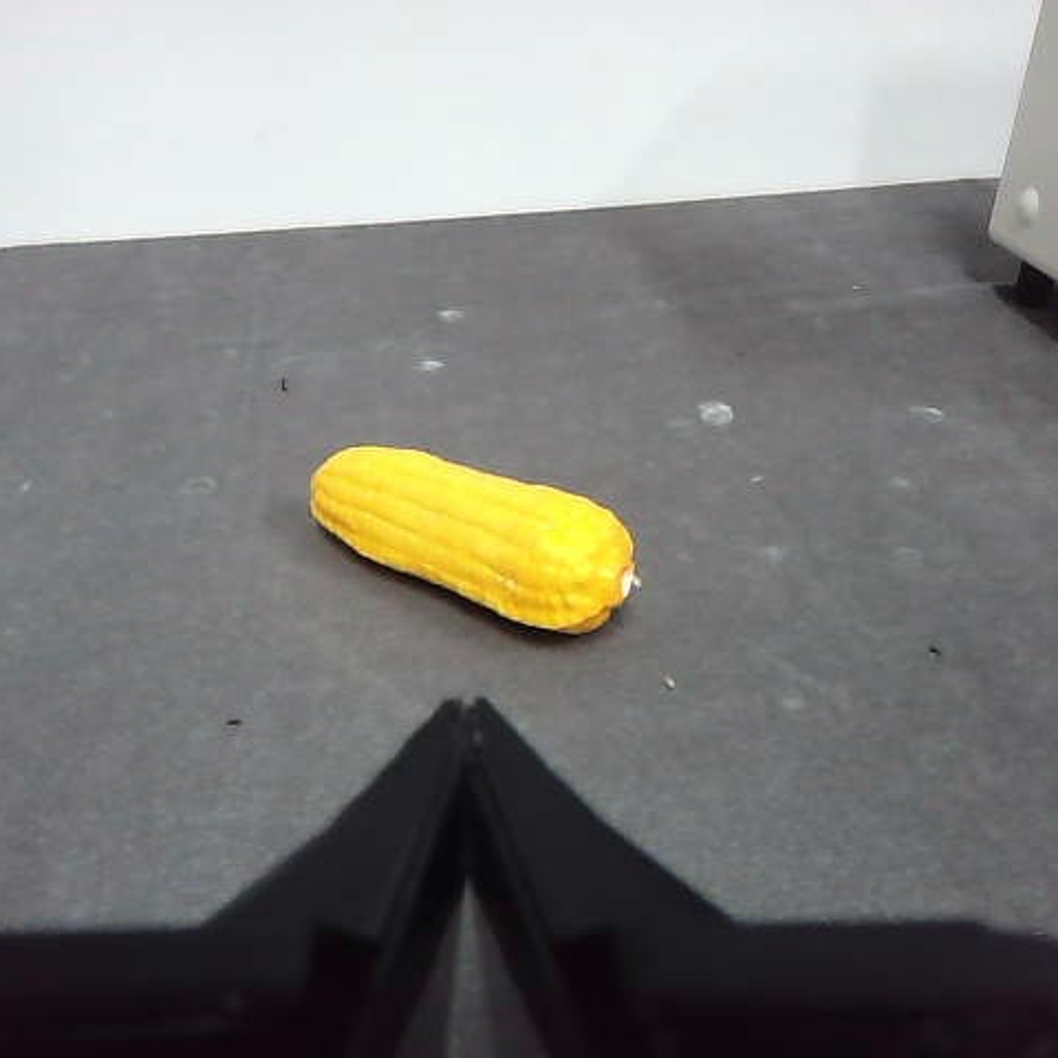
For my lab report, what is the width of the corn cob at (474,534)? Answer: 4.2 cm
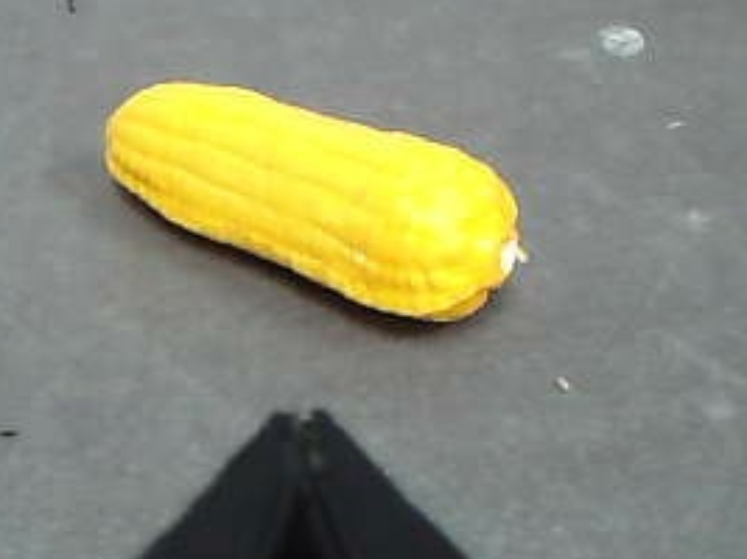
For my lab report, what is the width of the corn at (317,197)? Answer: 4.2 cm
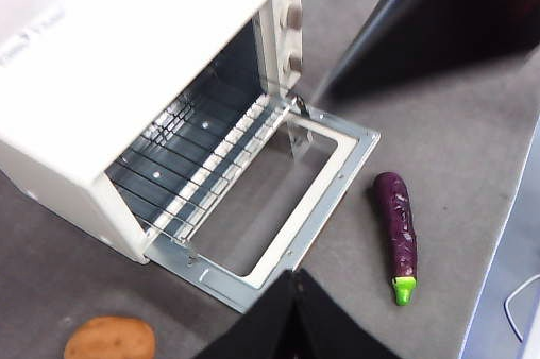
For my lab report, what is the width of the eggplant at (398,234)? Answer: 3.7 cm
